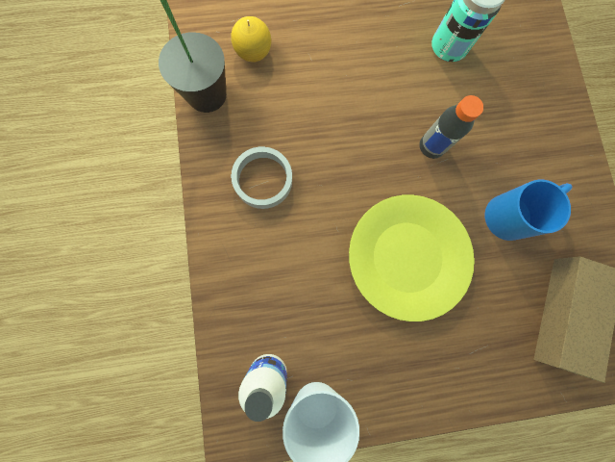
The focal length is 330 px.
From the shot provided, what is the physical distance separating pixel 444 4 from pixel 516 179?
338 mm

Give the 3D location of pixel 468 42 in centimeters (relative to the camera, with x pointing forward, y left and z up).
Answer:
(52.6, -25.4, 29.7)

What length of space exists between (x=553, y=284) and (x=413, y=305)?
0.729ft

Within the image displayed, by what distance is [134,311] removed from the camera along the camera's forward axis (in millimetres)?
1233

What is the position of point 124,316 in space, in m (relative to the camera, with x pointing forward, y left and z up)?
(1.229, 0.676, -0.314)

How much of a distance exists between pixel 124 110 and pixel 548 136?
1.436 m

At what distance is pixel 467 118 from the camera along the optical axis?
43.2 cm

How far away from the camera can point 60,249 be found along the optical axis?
125.8 cm

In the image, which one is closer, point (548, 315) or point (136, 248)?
point (548, 315)

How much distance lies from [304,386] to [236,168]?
13.25 inches

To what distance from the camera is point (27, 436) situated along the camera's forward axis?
1154mm

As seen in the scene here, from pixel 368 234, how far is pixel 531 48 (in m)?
0.451

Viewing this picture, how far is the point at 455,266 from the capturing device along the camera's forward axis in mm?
509

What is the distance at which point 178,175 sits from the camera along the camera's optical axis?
1320 mm

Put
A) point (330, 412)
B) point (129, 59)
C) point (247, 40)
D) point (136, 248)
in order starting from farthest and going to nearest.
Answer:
1. point (129, 59)
2. point (136, 248)
3. point (247, 40)
4. point (330, 412)

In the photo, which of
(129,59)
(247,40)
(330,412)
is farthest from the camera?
(129,59)

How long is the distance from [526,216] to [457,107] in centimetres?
22.8

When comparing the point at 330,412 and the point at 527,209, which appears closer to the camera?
the point at 330,412

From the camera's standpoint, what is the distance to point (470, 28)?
49.6cm

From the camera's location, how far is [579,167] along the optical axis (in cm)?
55.4

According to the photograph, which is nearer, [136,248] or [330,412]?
[330,412]

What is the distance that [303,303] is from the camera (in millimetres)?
503

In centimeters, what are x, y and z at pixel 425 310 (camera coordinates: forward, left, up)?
(49.2, -17.4, -11.7)
